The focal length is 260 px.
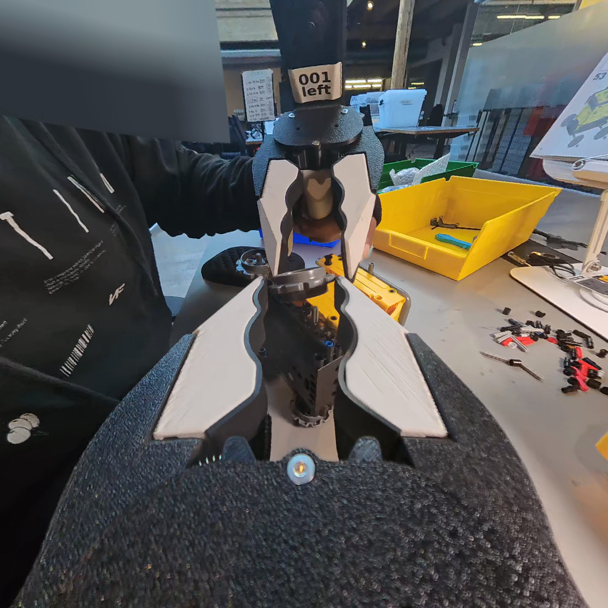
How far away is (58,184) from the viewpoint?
20.6 centimetres

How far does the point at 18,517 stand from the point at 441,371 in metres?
0.284

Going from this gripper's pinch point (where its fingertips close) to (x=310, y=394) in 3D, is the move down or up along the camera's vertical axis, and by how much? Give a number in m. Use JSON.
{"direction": "down", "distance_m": 0.085}

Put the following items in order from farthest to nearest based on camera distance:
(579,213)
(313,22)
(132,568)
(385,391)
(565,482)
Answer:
(579,213) > (565,482) > (313,22) > (385,391) > (132,568)

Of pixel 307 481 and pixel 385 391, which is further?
pixel 385 391

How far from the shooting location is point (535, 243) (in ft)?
1.714

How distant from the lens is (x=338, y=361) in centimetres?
17.9

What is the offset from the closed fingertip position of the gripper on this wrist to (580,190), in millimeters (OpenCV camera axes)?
(3653, -1483, 3212)

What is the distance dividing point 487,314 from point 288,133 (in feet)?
1.106

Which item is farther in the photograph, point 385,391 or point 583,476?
point 583,476

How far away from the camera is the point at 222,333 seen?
0.093 metres

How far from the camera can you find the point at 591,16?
304.9cm

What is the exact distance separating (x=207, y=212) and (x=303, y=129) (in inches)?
8.34

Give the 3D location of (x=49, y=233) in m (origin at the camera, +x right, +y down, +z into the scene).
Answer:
(-0.192, -0.053, 0.192)

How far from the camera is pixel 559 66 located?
3405 mm

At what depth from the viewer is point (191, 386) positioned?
7.3 centimetres

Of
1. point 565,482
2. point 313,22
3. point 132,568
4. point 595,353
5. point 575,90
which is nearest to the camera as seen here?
point 132,568

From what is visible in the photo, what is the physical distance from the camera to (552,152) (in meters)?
0.368

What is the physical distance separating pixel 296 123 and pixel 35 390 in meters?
0.271

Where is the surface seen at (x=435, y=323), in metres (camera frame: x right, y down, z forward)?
(0.174, 0.026, 0.338)

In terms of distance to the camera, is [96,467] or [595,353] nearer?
[96,467]

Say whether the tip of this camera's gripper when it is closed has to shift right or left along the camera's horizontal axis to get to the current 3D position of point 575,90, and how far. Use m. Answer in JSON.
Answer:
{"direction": "right", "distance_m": 3.495}

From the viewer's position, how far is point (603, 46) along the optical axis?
2987mm

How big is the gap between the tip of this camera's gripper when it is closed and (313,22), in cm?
15.6

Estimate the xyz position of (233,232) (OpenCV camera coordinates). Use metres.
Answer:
(-0.181, -0.182, 0.653)

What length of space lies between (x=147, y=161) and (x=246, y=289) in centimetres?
32.7

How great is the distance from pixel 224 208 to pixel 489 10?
22.673 ft
